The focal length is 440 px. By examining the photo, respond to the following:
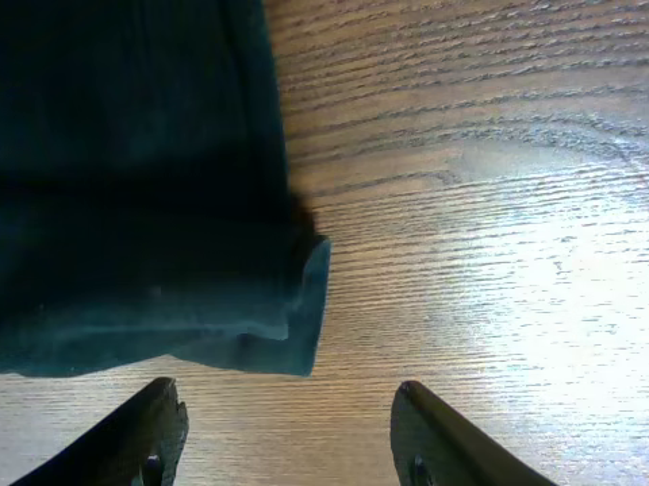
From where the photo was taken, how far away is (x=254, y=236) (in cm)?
13.0

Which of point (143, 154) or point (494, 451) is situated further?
point (143, 154)

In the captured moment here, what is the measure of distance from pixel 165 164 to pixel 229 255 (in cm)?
3.5

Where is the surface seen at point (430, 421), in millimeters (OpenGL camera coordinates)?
(18, -30, -76)

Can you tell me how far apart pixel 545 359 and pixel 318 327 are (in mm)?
79

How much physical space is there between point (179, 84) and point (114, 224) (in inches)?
1.99

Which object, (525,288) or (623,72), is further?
(525,288)

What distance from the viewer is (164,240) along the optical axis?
0.134 meters

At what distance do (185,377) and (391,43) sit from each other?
5.61 inches

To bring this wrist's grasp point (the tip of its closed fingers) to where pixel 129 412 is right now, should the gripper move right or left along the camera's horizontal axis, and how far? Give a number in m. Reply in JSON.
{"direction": "left", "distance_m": 0.025}

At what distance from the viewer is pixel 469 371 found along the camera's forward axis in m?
0.162

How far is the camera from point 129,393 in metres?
0.181

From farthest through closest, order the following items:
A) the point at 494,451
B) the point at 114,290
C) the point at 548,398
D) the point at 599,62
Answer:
the point at 548,398, the point at 114,290, the point at 599,62, the point at 494,451

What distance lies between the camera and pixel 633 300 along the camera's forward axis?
0.144 metres

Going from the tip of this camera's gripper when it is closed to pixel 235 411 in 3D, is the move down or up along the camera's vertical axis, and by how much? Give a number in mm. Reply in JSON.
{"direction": "down", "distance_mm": 36}

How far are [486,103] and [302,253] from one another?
0.064 meters

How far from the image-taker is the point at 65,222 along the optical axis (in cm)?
14.0

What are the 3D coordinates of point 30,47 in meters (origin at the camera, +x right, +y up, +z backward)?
(-0.084, 0.056, -0.117)

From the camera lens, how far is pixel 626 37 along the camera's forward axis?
11.0 centimetres

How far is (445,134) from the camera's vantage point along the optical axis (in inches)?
4.85

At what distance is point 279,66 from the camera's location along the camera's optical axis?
4.60 inches

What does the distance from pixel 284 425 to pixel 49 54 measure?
6.25 inches

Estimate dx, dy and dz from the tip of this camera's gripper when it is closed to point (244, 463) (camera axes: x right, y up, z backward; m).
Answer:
(-0.028, -0.066, -0.103)

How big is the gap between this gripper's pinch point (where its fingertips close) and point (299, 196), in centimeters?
6.3

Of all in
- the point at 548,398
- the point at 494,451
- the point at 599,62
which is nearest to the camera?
the point at 494,451

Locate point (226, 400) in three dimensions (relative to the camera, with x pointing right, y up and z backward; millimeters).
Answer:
(-41, -65, -178)

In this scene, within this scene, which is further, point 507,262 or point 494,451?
point 507,262
